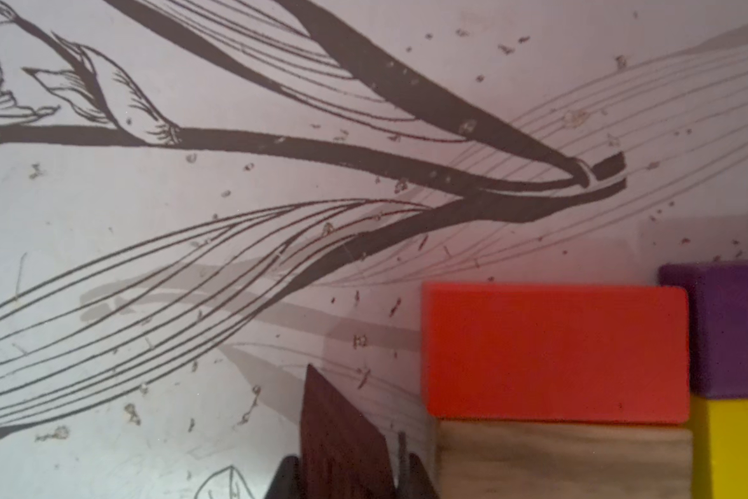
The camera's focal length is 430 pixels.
Q: Range to the plain-wood block @ (547, 489)? A rough figure will do.
A: The plain-wood block @ (547, 489) is at a depth of 0.10 m.
Q: What's your best estimate of how long the red block @ (531, 351) is? A rough figure will do.
A: The span of the red block @ (531, 351) along its longest direction is 0.06 m.
